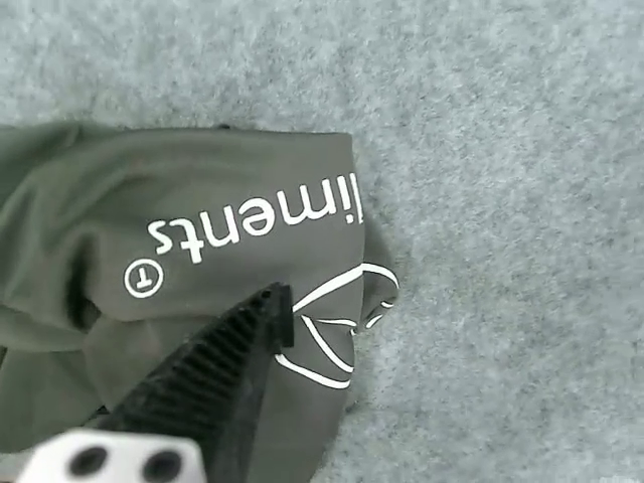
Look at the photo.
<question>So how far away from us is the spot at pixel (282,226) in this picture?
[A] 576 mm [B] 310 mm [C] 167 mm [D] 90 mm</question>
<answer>C</answer>
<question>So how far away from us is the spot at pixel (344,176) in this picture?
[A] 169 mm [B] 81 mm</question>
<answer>A</answer>
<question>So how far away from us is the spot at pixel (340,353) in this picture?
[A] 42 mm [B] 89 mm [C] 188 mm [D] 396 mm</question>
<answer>C</answer>
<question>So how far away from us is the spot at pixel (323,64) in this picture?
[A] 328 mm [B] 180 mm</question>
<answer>B</answer>
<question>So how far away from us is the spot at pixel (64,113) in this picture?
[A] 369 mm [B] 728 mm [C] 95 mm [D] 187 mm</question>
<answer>D</answer>
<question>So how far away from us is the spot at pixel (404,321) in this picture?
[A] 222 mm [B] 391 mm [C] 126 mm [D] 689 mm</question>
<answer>A</answer>
